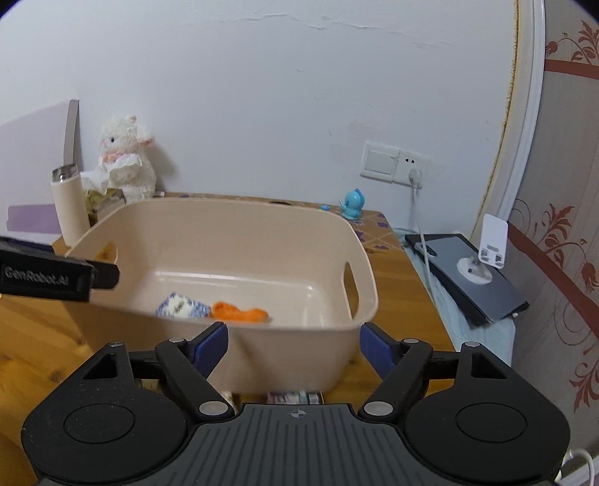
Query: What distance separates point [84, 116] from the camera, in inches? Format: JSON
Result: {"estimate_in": 20}
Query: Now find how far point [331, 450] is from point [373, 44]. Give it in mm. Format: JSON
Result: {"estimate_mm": 690}
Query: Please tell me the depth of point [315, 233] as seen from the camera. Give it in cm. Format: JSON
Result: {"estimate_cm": 36}
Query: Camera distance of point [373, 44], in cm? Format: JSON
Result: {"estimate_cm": 47}
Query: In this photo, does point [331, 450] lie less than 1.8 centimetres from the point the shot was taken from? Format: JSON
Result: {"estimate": false}
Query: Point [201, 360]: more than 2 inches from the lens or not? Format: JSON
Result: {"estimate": true}
